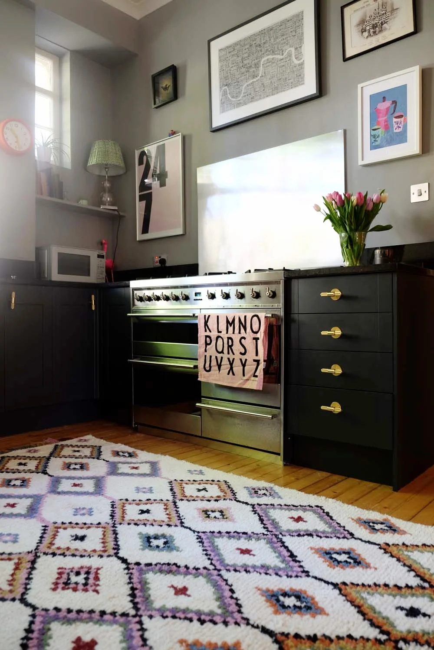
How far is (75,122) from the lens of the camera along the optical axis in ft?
12.9

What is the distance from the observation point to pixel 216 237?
3359mm

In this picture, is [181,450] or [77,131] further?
[77,131]

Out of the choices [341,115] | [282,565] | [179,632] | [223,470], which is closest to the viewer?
[179,632]

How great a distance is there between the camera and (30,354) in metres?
3.02

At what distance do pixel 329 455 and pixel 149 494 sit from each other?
0.82 metres

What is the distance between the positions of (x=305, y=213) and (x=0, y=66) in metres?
2.26

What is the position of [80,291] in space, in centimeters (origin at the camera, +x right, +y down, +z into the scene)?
(-90, -22, 332)

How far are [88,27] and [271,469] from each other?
3358 mm

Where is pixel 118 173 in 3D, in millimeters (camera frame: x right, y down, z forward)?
(-796, -1229, 4051)

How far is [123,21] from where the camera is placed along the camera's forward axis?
3885mm

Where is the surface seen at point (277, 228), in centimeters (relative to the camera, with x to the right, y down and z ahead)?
(36, -58, 301)

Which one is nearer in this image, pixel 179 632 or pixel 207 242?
pixel 179 632

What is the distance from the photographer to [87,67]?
4027 mm

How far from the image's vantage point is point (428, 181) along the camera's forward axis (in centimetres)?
243

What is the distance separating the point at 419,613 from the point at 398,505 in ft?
2.33

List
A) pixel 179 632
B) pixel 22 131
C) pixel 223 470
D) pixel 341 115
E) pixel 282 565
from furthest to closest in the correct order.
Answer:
pixel 22 131 → pixel 341 115 → pixel 223 470 → pixel 282 565 → pixel 179 632

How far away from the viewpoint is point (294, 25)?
2.95 meters

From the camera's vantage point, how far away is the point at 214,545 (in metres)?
1.48

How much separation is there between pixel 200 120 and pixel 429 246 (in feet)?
6.30

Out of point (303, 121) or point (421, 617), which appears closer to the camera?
point (421, 617)

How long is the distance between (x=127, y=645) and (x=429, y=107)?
251 centimetres

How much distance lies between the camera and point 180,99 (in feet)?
12.0
